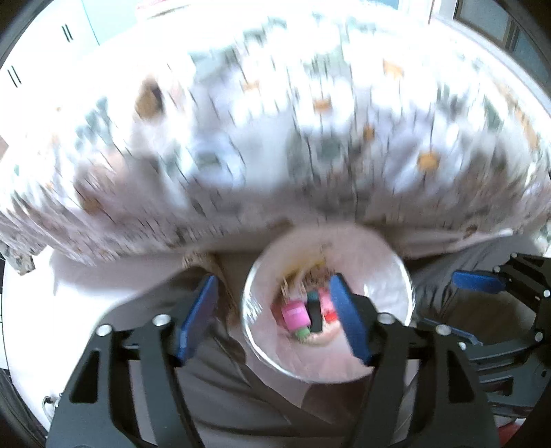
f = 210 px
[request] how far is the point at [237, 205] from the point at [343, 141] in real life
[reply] About 10.0 centimeters
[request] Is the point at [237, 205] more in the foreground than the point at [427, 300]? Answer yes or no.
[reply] Yes
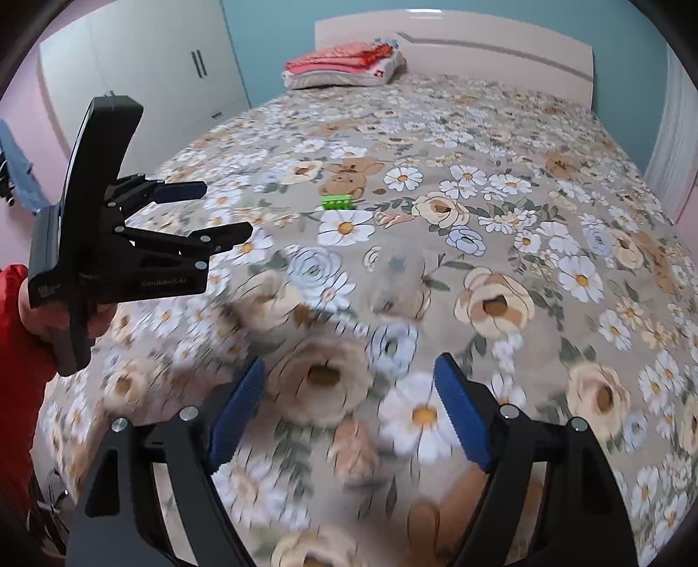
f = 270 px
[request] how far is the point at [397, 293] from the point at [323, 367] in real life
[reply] About 10.6 centimeters
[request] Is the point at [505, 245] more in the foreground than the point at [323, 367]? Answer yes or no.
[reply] No
